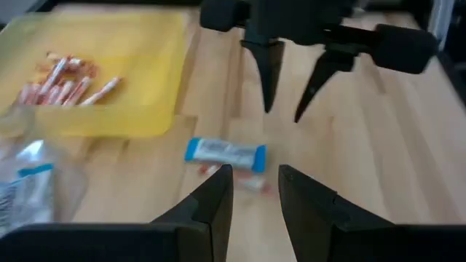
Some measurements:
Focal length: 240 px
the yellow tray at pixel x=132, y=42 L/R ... left
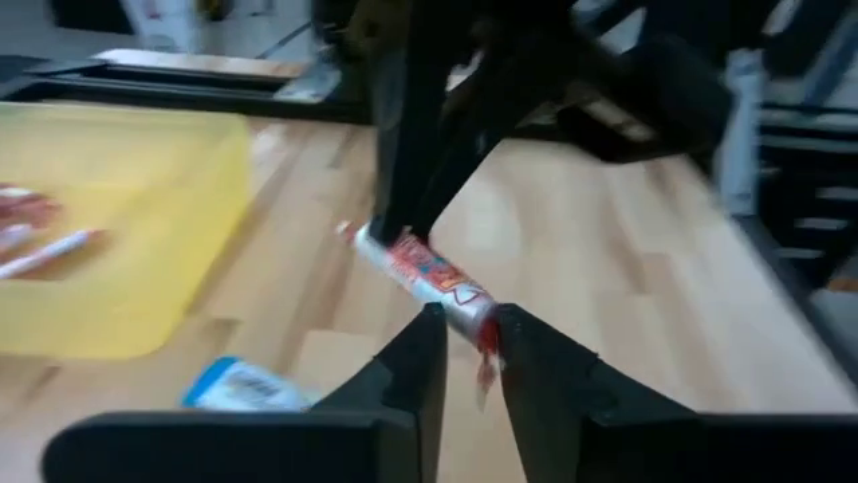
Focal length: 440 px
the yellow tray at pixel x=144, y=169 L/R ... left
